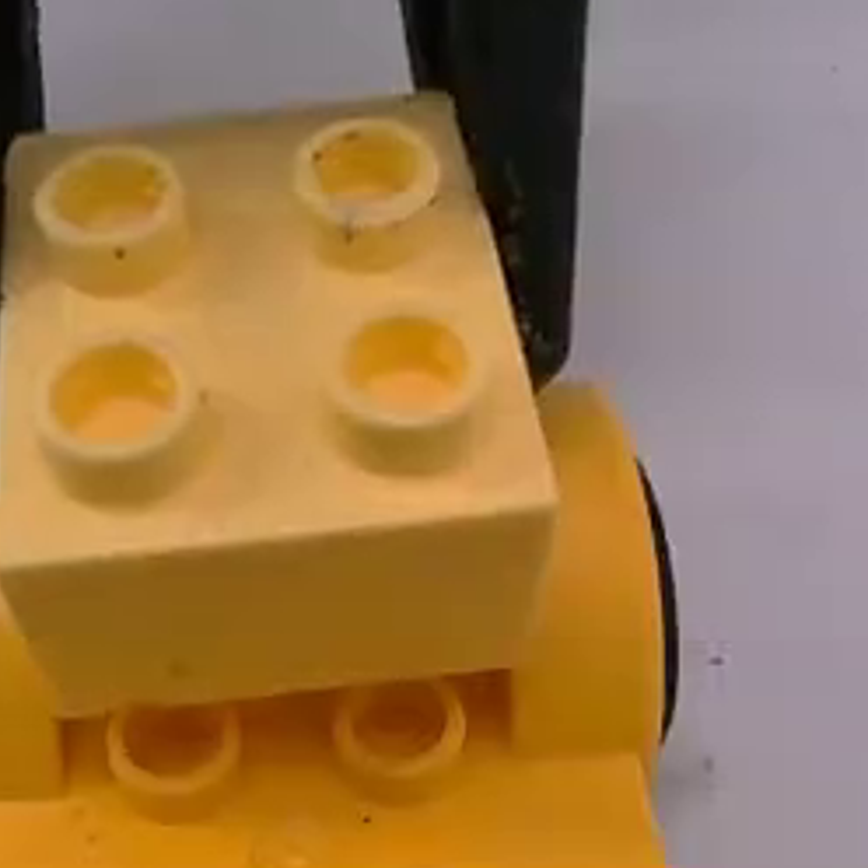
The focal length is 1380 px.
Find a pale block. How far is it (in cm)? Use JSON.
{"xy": [264, 390], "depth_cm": 8.5}
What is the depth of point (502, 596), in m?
0.086
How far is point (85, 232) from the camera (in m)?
0.093
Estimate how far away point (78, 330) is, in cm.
8.9
